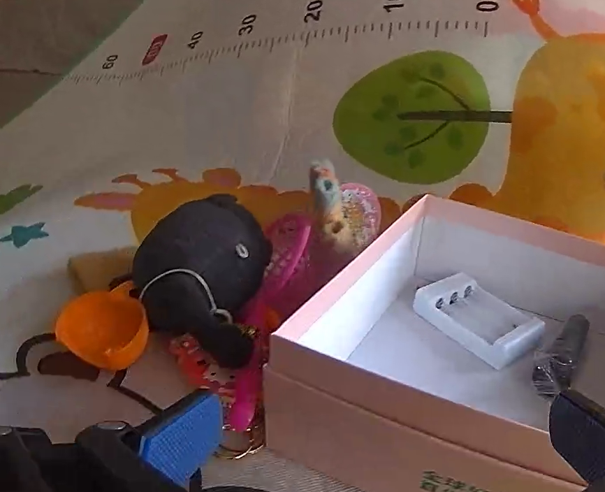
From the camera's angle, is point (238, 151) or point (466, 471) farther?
point (238, 151)

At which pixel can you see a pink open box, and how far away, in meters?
[376, 435], 0.193 meters

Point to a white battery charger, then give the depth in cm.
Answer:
(477, 323), 31.6 cm

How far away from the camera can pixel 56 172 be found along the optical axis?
0.65 m

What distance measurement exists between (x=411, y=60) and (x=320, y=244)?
0.949 feet

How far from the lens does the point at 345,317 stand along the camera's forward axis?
27.0 cm

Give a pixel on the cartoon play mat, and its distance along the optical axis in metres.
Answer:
(250,93), 0.594 metres

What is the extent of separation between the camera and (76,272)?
1.063 feet

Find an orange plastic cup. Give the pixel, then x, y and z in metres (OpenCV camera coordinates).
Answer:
(103, 327), at (-0.113, 0.044, 0.276)

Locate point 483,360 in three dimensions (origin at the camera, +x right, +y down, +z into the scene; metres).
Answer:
(0.107, 0.068, 0.294)

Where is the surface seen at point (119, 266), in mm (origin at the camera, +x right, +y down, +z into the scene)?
(-123, 13, 335)

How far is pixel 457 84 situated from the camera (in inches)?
18.34

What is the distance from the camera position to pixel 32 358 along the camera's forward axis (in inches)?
11.01

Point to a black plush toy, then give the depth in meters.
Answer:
(205, 254), 0.273 meters

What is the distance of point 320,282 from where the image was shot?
0.30 meters

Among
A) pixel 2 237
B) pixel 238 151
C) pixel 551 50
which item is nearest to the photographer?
pixel 2 237

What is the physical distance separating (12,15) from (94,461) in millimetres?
2079

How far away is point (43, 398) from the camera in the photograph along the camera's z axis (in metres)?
0.25

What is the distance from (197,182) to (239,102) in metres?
0.13

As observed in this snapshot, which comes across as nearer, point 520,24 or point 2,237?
point 2,237

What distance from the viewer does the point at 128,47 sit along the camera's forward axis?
78.0cm

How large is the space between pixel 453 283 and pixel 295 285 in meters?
0.12
